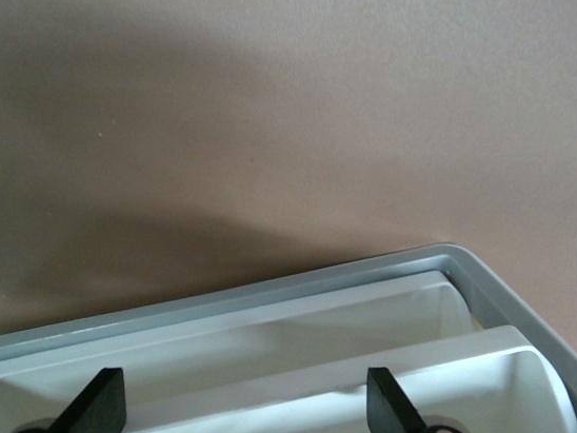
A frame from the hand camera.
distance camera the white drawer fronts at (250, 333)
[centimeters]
about 20.0 centimeters
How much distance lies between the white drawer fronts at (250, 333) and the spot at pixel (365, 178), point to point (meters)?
about 0.096 meters
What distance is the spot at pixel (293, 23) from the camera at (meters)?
about 0.167 meters
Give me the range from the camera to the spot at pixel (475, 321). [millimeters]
about 195 millimeters
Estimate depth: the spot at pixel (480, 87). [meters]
about 0.190 meters
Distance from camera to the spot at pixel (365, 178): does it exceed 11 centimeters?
yes
